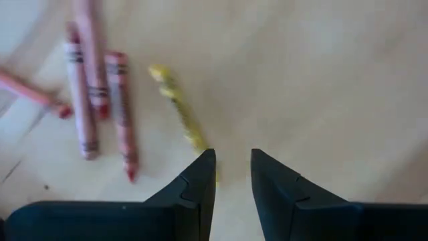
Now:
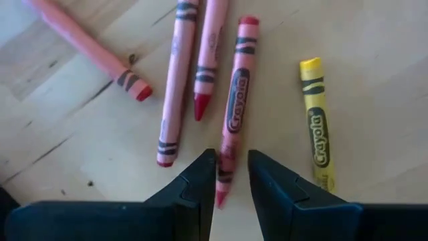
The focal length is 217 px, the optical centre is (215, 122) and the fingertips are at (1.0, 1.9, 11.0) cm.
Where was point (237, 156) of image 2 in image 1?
[135, 143]
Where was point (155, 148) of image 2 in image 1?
[80, 148]
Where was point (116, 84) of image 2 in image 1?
[46, 111]
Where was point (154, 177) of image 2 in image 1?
[85, 170]
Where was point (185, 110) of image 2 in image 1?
[94, 118]
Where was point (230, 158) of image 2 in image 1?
[127, 145]
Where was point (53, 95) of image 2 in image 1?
[8, 128]
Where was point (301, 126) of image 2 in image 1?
[170, 112]
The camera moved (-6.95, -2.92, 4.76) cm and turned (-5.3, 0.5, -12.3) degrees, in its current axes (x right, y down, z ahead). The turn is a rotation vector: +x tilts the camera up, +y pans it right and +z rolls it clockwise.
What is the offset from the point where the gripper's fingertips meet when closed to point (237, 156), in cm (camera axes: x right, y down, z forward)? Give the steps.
Same point in image 1: (135, 143)
Lens distortion: small
With the camera's turn undone = (135, 143) rotated by (5.3, -0.5, 12.3) degrees = (132, 105)
Disparity in x = 132 - 237 = -105 px
Pixels from centre = 132 - 215 = -83 px
Depth = (focal length · move right - pixels from centre · move ahead) / disparity = (217 · (-6.95) - (-83) · 4.76) / (-105) = (-1508.15 - (-395.08)) / (-105) = -1113.07 / (-105) = 10.6 cm
Right of the camera = (x - centre x) · depth / focal length = (237 - 215) · 10.6 / 217 = 1.1 cm
Down from the camera = (y - centre y) · depth / focal length = (156 - 122) · 10.6 / 217 = 1.7 cm
From the fingertips = (right, down, depth) - fingertips = (1.1, 1.7, 10.6) - (1.0, 1.9, 11.0) = (0.1, -0.2, -0.4) cm
Between the fingers? yes
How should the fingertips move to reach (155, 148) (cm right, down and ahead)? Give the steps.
Same point in image 1: (80, 148)
Lens distortion: small
With the camera's turn undone = (80, 148) rotated by (5.3, -0.5, 12.3) degrees = (77, 98)
Disparity in x = 77 - 155 = -78 px
Pixels from centre = 77 - 215 = -138 px
Depth = (focal length · move right - pixels from centre · move ahead) / disparity = (217 · (-6.95) - (-138) · 4.76) / (-78) = (-1508.15 - (-656.88)) / (-78) = -851.27 / (-78) = 10.9 cm
Right of the camera = (x - centre x) · depth / focal length = (155 - 215) · 10.9 / 217 = -3.0 cm
Down from the camera = (y - centre y) · depth / focal length = (148 - 122) · 10.9 / 217 = 1.3 cm
From the fingertips = (right, down, depth) - fingertips = (-3.0, 1.3, 10.9) - (1.0, 1.9, 11.0) = (-4.0, -0.6, -0.1) cm
Between the fingers? maybe
